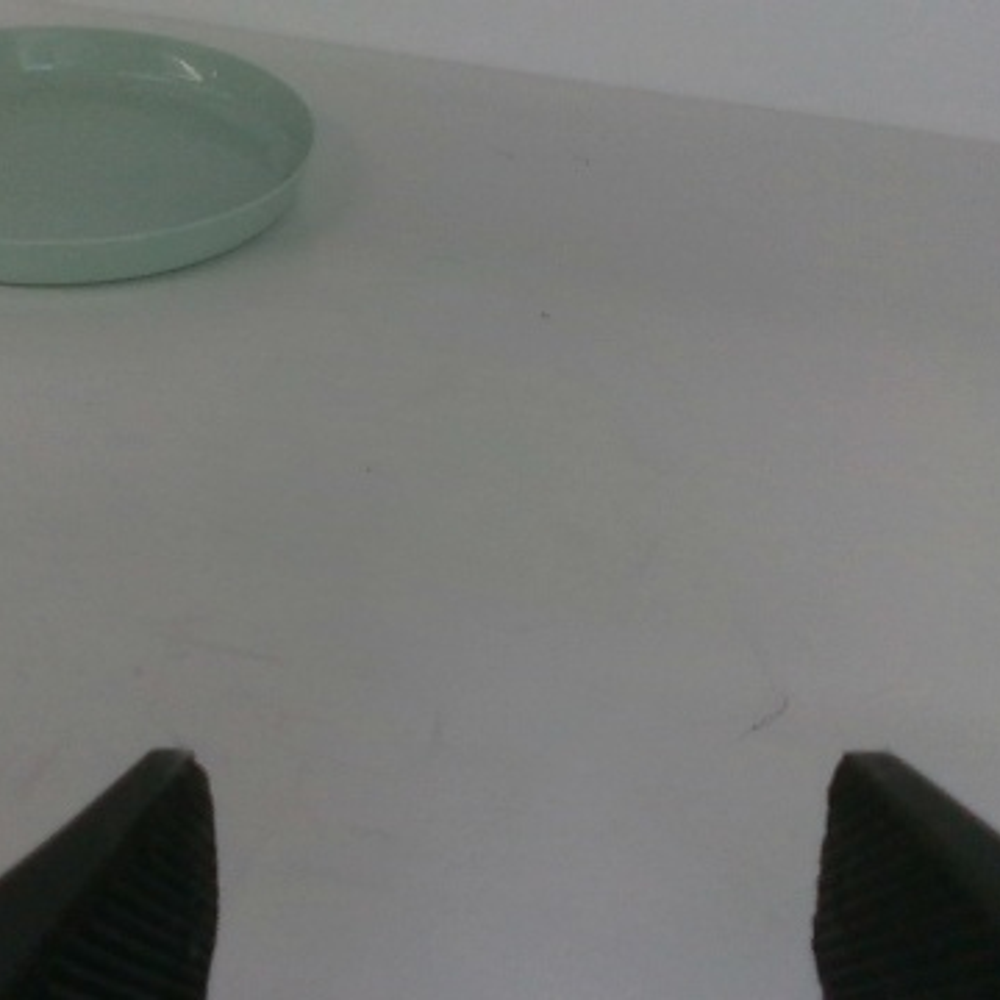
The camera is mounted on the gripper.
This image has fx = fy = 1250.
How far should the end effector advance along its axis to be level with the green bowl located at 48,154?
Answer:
39.4 cm along the approach axis.
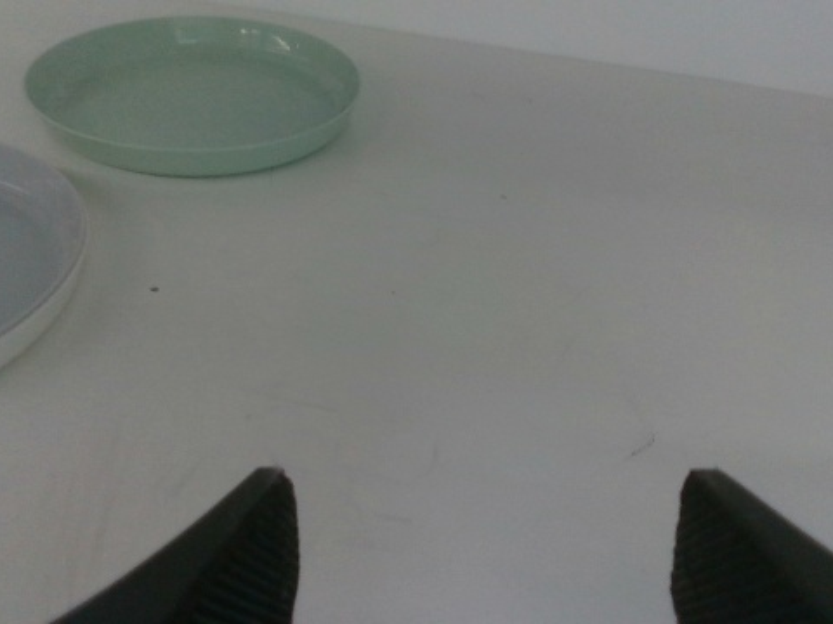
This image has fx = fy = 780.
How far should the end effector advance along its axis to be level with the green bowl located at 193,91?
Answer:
39.4 cm along the approach axis.
